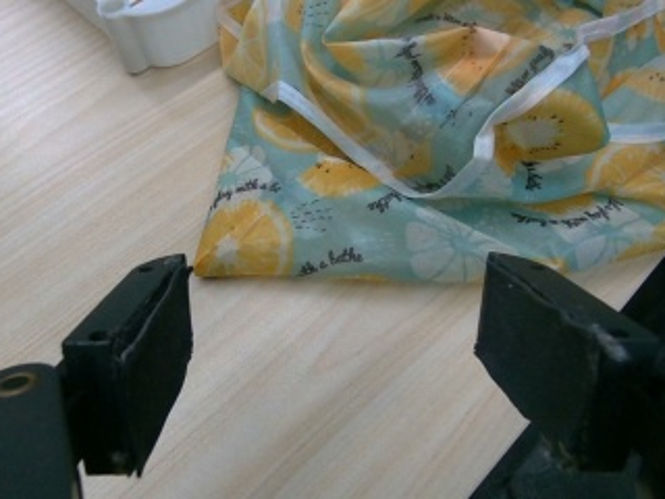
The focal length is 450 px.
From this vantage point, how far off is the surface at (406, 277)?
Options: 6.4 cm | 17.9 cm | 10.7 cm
17.9 cm
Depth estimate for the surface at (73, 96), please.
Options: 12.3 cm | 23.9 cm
23.9 cm
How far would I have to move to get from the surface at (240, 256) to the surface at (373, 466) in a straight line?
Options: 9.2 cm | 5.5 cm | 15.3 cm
9.2 cm
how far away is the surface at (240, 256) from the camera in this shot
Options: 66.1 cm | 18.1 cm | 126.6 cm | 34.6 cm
18.1 cm
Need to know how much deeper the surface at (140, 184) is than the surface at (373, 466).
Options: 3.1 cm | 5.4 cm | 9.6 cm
5.4 cm
